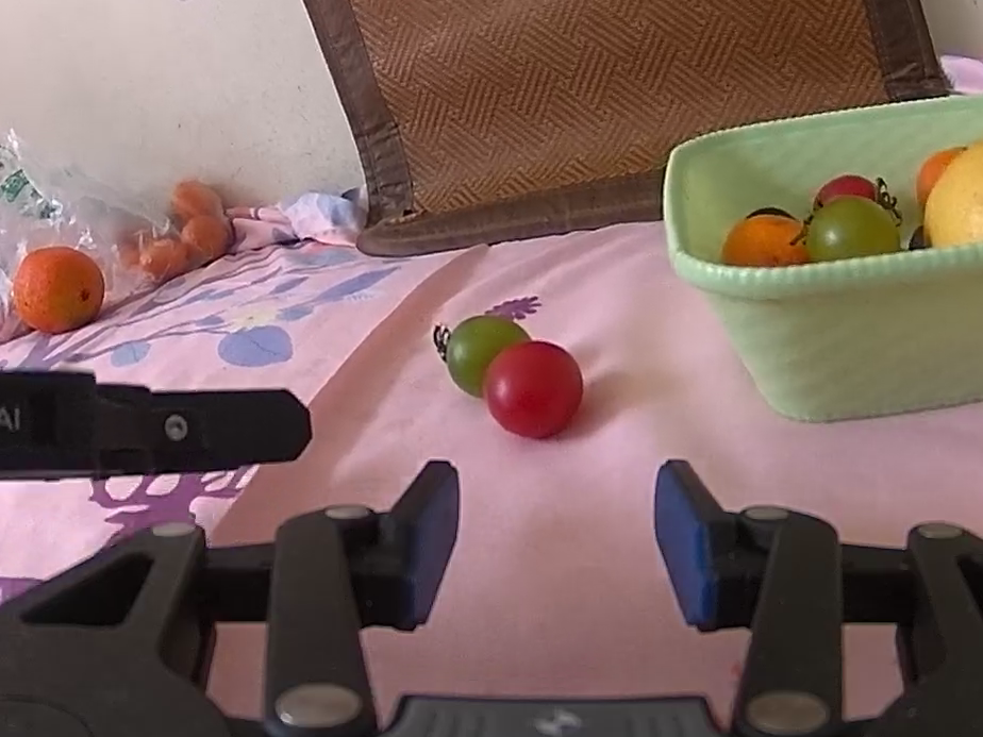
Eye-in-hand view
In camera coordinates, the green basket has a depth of 0.185 metres.
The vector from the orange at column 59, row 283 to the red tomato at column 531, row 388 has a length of 0.412 metres.
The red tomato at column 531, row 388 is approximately 0.030 metres in width.
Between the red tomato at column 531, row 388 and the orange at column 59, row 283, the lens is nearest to the red tomato.
